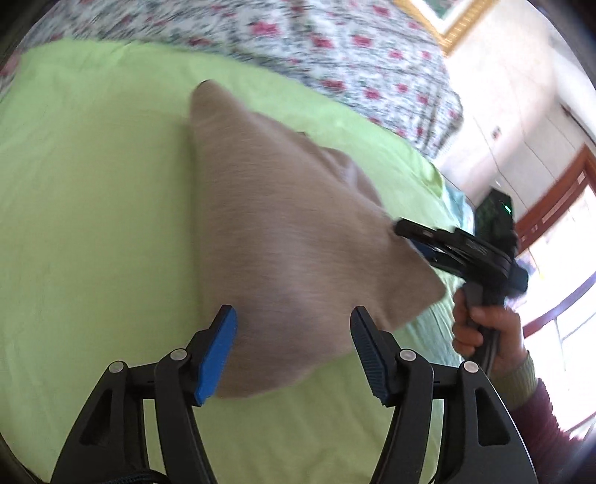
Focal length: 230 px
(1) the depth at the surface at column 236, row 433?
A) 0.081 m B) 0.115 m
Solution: B
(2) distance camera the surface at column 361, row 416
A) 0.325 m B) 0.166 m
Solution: B
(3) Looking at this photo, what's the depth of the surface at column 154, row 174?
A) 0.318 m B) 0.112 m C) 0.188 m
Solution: C
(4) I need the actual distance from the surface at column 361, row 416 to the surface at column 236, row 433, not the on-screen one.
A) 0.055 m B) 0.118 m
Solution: B
